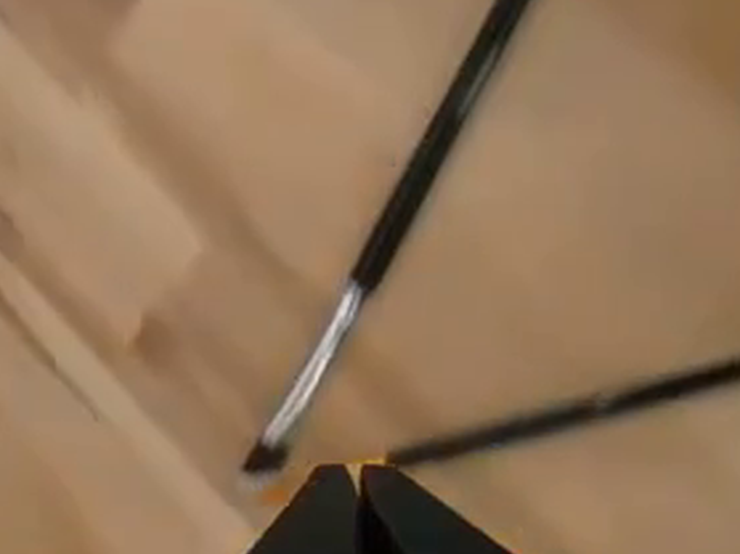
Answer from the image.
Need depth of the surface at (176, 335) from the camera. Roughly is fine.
0.20 metres

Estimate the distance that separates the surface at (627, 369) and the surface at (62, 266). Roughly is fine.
0.13 metres

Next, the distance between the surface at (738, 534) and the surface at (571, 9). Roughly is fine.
0.10 metres

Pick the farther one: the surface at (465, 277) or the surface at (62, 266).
The surface at (62, 266)

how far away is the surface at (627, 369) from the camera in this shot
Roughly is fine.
0.17 metres

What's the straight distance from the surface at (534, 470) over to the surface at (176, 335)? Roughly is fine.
0.09 metres

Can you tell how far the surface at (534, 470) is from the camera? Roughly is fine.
0.17 metres

